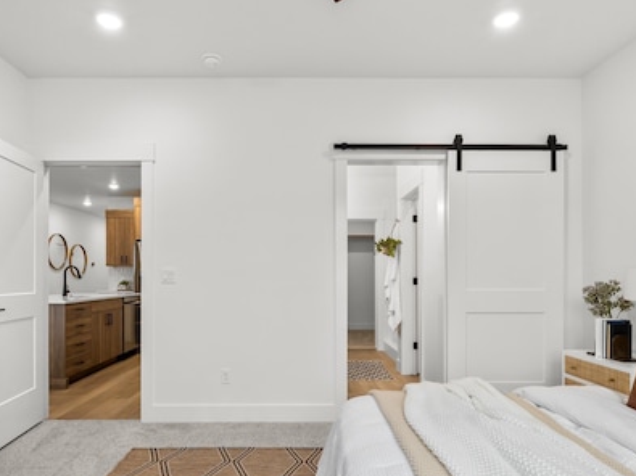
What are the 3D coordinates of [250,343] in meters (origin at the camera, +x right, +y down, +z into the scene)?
(-0.53, 0.84, 3.39)

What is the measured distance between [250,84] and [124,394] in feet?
9.93

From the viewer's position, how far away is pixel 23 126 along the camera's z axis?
3495mm

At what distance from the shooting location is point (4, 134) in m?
3.29

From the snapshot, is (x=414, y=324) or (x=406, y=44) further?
(x=414, y=324)

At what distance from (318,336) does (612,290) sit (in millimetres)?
2038

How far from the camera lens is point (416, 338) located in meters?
4.91

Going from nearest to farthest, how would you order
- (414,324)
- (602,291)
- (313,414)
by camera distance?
(602,291) < (313,414) < (414,324)

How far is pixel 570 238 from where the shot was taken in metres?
3.44

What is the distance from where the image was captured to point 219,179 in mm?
3493

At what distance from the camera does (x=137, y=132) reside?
353 cm

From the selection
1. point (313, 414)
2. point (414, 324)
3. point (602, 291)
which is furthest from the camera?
point (414, 324)

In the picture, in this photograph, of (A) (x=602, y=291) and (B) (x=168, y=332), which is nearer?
(A) (x=602, y=291)

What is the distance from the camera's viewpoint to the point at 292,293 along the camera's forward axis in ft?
11.2

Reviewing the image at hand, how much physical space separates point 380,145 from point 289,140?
0.71 meters

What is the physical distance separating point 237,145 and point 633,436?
9.94ft

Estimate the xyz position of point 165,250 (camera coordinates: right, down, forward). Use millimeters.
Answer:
(-1186, 111, 3437)

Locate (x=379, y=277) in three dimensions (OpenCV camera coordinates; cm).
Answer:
(91, 61, 646)

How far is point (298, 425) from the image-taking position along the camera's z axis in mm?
3233

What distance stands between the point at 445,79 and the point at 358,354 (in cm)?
382

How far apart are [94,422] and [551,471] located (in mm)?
3356

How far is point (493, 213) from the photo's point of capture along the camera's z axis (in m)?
3.43

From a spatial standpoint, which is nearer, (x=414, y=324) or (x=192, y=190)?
(x=192, y=190)
